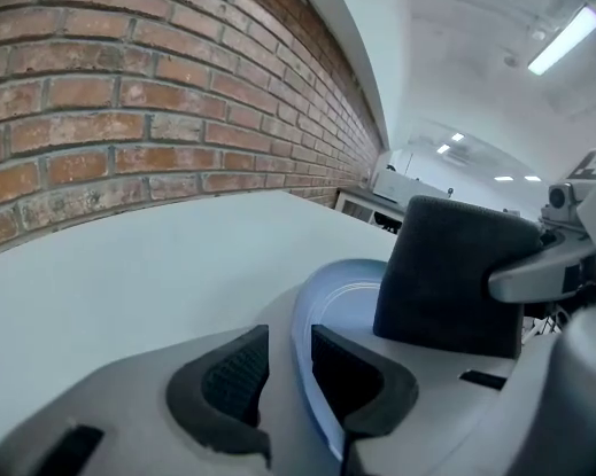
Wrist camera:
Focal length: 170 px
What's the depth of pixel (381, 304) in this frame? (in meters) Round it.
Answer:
0.13 meters
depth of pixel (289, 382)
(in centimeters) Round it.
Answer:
11 centimeters
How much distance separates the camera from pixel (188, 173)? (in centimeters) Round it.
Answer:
33 centimeters
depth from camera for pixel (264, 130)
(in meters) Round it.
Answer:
0.47 meters
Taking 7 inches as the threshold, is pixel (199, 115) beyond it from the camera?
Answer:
yep
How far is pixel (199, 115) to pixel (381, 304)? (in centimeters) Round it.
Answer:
45 centimeters
